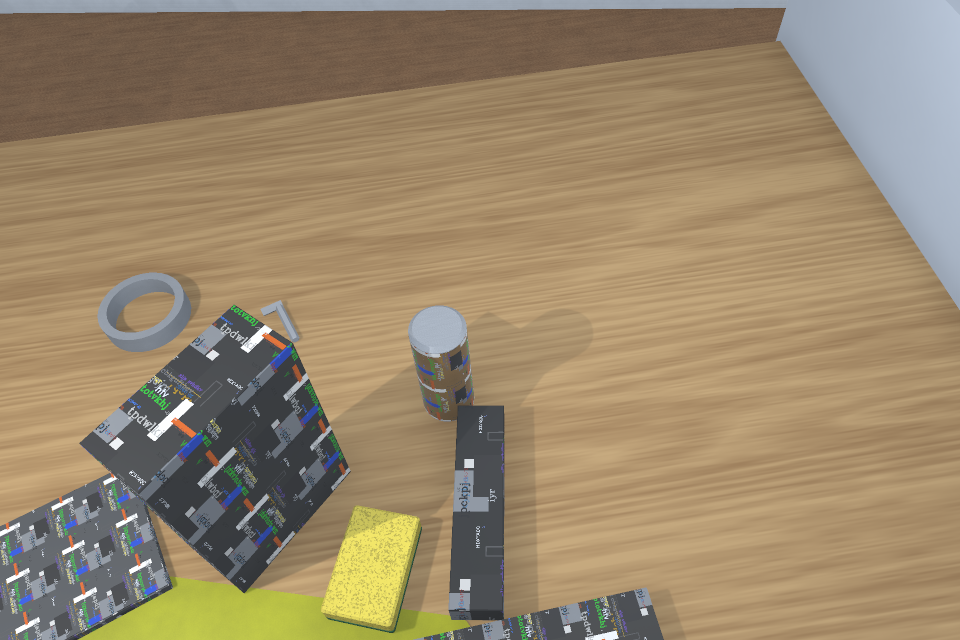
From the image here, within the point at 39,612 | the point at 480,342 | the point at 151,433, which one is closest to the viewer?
the point at 151,433

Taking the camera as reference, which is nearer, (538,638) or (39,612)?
(538,638)

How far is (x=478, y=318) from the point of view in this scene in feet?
2.73

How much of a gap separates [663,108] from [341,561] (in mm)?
737

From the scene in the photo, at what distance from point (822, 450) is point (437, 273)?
1.481 feet

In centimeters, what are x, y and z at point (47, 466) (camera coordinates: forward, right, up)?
(74.8, -43.8, -14.8)

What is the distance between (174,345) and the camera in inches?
32.66

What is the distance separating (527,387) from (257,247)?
386 mm

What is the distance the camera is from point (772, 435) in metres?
0.73

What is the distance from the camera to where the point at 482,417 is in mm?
718

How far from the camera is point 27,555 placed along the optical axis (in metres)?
0.68

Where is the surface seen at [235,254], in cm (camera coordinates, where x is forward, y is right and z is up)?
(90.6, -30.0, 8.0)

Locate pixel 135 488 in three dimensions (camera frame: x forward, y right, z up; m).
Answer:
(0.481, -0.224, -0.110)

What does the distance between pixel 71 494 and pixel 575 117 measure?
76.1 cm

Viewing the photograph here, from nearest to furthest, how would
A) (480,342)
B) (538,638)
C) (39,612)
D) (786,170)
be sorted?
1. (538,638)
2. (39,612)
3. (480,342)
4. (786,170)

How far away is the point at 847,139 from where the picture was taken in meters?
0.97

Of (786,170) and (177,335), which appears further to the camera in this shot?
(786,170)

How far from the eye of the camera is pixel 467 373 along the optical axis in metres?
0.70

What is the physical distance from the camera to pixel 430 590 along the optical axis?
0.66 m

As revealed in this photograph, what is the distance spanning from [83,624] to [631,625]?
47.2 cm

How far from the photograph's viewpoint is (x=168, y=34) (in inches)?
102.67

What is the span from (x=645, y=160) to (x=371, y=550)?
1.991 feet

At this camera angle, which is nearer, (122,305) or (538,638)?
(538,638)
